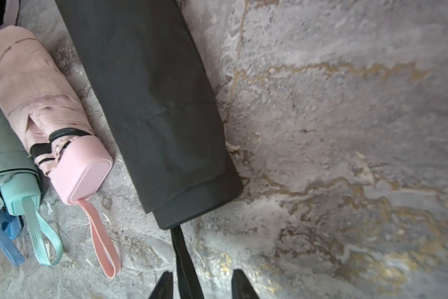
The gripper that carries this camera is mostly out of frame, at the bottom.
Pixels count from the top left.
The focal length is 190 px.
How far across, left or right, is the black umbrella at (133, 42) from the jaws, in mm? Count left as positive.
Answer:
+36
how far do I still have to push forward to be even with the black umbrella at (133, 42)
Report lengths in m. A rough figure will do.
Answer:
0.05
